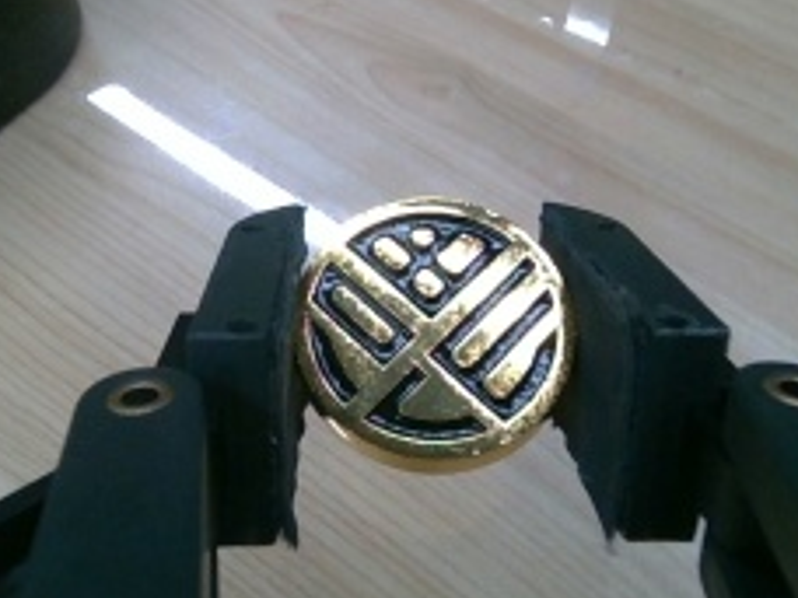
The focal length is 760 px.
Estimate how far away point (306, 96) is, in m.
0.242
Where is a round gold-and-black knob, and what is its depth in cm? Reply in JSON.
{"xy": [435, 330], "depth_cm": 8.9}
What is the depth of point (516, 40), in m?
0.252
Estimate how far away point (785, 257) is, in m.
0.209
